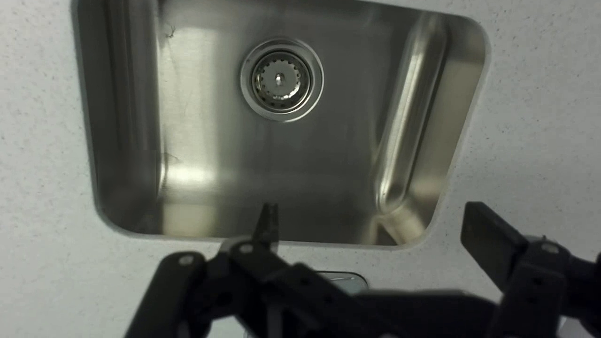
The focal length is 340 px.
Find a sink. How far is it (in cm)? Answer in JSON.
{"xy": [328, 155], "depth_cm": 53.5}
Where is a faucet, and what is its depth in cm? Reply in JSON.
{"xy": [348, 282], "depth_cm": 42.8}
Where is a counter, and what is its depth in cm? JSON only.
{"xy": [540, 141], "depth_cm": 37.9}
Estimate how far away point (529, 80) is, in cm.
34.9
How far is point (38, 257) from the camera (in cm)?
37.7
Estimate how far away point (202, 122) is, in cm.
49.8
